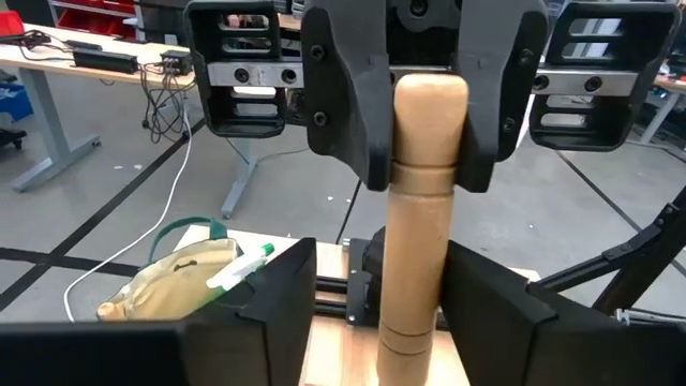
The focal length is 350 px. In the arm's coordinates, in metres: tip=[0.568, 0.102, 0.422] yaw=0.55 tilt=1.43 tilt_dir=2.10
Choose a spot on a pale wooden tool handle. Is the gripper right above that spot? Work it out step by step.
Pale wooden tool handle: at (430, 102)
Going straight down, the gripper lands at: (377, 256)
Offset right in the picture ≈ 0.002 m
Offset up in the picture ≈ -0.008 m (measured in the arm's xy plane; from this camera angle, the point appears above the landing spot)
Picture right, in the arm's axes = (cos(yaw), sin(yaw)) = (cos(0.55), sin(0.55)) = (0.853, 0.523)
Picture up, in the arm's axes = (-sin(yaw), cos(yaw)) = (-0.523, 0.853)
Move = offset right * picture right + offset up * picture up = 0.002 * (0.853, 0.523) + (-0.008) * (-0.523, 0.853) = (0.006, -0.006) m
Target = tip + move = (0.568, 0.102) + (0.006, -0.006) = (0.574, 0.096) m
Length of the move = sqrt(0.006^2 + (-0.006)^2) = 0.008 m
Lined up (within 0.02 m)? 0.008 < 0.02, so yes
